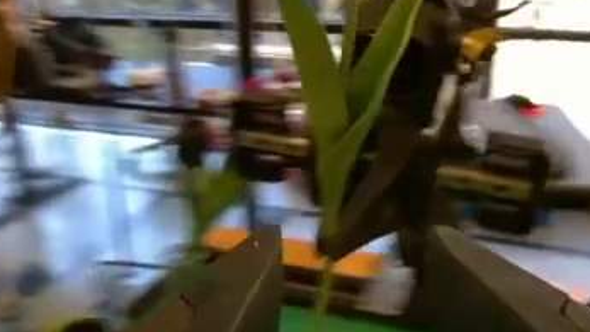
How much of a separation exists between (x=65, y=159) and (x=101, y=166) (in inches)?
11.68

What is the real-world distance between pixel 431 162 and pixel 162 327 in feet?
0.78

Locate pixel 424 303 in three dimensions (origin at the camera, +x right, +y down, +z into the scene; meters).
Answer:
(0.171, 0.182, 0.729)

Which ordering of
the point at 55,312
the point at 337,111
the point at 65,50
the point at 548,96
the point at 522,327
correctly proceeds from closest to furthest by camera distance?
the point at 522,327 → the point at 337,111 → the point at 55,312 → the point at 65,50 → the point at 548,96

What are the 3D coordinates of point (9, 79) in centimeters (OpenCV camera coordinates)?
(-120.4, -36.7, 232.9)

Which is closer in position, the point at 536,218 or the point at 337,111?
the point at 337,111

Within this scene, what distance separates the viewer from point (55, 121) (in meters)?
4.09

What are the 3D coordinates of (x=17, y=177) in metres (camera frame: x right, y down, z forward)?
(-1.622, 0.068, 3.247)

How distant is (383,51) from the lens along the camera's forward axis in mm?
216

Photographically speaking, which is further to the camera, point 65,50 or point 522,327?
point 65,50

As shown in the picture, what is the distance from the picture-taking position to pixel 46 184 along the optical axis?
3.42 metres

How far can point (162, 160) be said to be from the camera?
12.392 feet

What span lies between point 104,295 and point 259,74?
1.60m

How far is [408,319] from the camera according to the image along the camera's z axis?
2.347 feet

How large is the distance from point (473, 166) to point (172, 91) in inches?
83.16

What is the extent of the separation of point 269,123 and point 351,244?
0.338 feet

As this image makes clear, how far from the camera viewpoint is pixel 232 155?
13.79 inches

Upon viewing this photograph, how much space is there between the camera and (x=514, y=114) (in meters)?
1.33

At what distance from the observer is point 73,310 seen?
2259 mm

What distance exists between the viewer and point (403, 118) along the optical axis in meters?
0.30

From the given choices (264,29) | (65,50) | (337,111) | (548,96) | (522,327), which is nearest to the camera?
(522,327)

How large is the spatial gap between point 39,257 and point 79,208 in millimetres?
552

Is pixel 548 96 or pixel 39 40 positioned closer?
pixel 39 40
